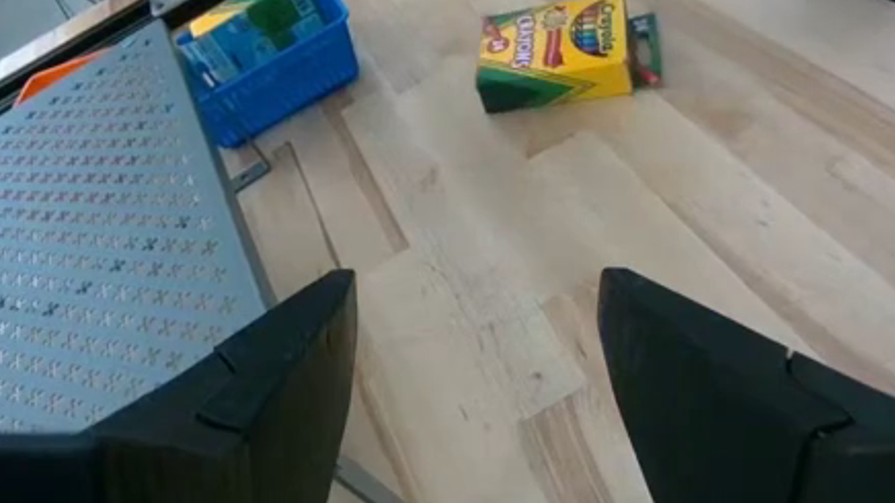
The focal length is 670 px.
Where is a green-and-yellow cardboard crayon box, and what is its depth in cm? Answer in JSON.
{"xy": [553, 48], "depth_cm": 42.7}
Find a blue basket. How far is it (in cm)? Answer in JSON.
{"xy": [313, 68], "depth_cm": 50.5}
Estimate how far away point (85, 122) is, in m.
0.358
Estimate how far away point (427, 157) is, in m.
0.444
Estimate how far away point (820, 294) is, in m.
0.296
